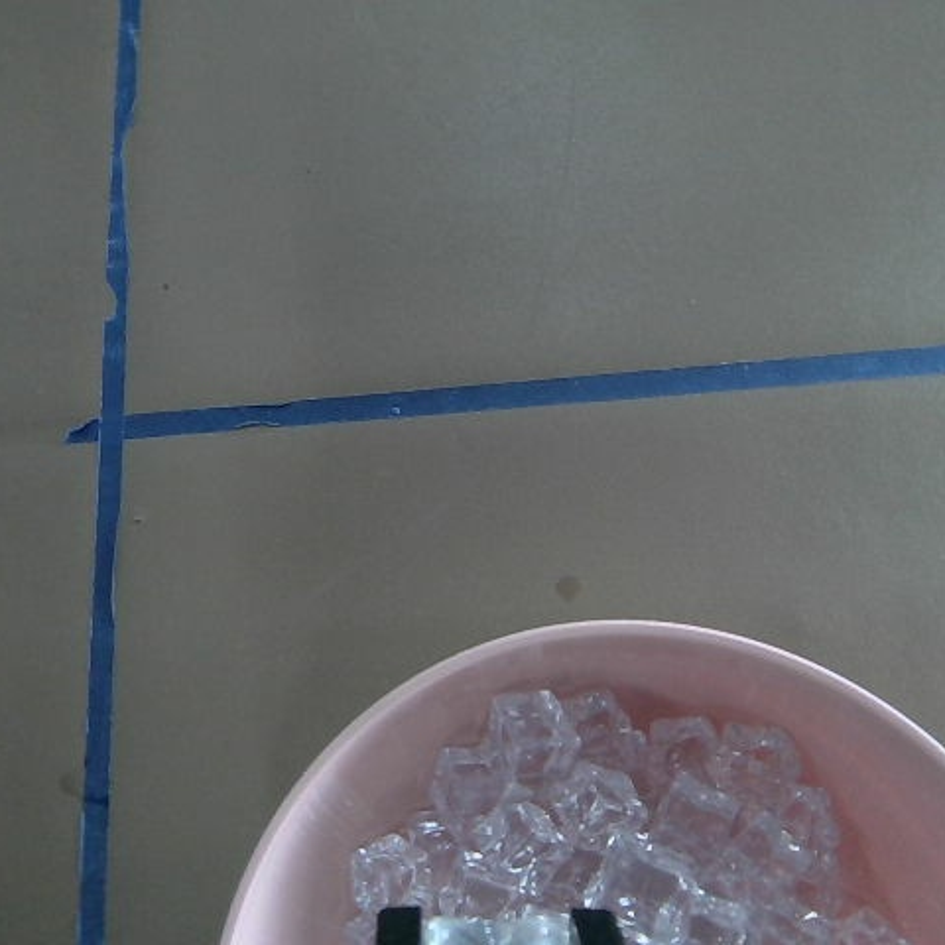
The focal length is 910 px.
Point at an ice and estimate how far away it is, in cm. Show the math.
Location: (528, 727)
Edges: (530, 694), (536, 782)
Apparent size = √((536 − 530)² + (782 − 694)²) = 88 px
Physical size ≈ 2.6 cm
Distance from the camera = focal length × physical size ÷ apparent size = 910 × 2.6 ÷ 88 = 26.9 cm
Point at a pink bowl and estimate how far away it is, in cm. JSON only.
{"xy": [936, 855], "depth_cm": 22.7}
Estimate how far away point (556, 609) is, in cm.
32.3
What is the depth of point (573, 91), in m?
0.36
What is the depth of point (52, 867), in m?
0.33
